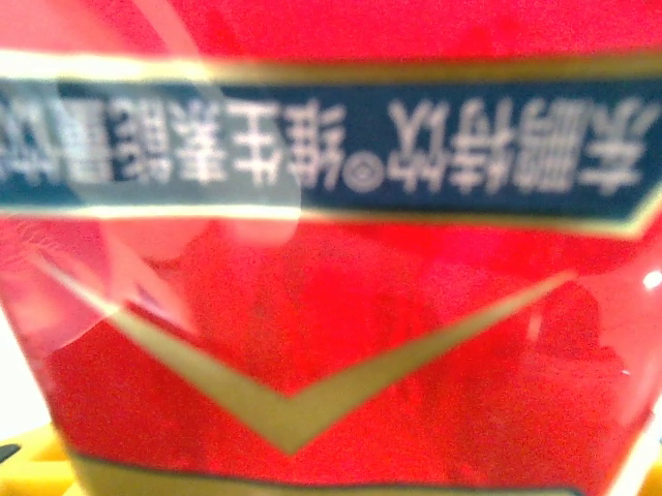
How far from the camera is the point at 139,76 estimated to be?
8.8 cm

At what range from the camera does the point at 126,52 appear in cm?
8.9

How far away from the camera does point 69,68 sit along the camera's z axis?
0.09 meters

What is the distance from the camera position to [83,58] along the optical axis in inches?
3.51
